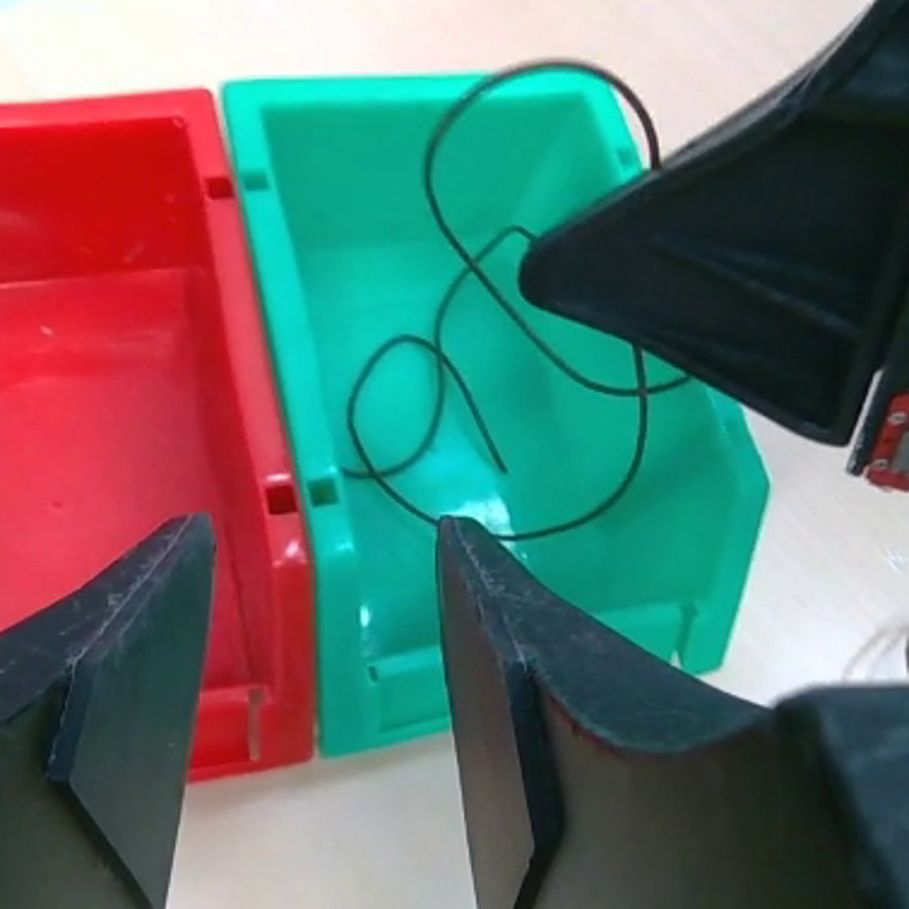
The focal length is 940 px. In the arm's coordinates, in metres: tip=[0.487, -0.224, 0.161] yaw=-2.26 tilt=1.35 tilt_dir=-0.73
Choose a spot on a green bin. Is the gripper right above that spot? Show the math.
Green bin: pixel (357, 265)
Spot straight below the gripper: (286, 651)
Offset right in the picture ≈ 0.024 m
Offset up in the picture ≈ 0.150 m
Picture right, in the arm's axes = (cos(yaw), sin(yaw)) = (cos(-2.26), sin(-2.26)) = (-0.636, -0.772)
Picture up, in the arm's axes = (-sin(yaw), cos(yaw)) = (0.772, -0.636)
Move = offset right × picture right + offset up × picture up = 0.024 × (-0.636, -0.772) + 0.150 × (0.772, -0.636) = (0.101, -0.114) m
New position = tip + move = (0.487, -0.224) + (0.101, -0.114) = (0.588, -0.338) m
Distance to move = √(0.101² + (-0.114)²) = 0.152 m
Lined up (within 0.02 m)? 0.152 ≥ 0.02, so no
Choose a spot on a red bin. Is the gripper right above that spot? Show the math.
Red bin: pixel (3, 349)
Spot straight below the gripper: (286, 651)
Offset right in the picture ≈ -0.090 m
Offset up in the picture ≈ 0.106 m
Picture right, in the arm's axes = (cos(yaw), sin(yaw)) = (cos(-2.26), sin(-2.26)) = (-0.636, -0.772)
Picture up, in the arm's axes = (-sin(yaw), cos(yaw)) = (0.772, -0.636)
Move = offset right × picture right + offset up × picture up = -0.090 × (-0.636, -0.772) + 0.106 × (0.772, -0.636) = (0.139, 0.002) m
New position = tip + move = (0.487, -0.224) + (0.139, 0.002) = (0.626, -0.222) m
Distance to move = √(0.139² + 0.002²) = 0.139 m
Lined up (within 0.02 m)? 0.139 ≥ 0.02, so no
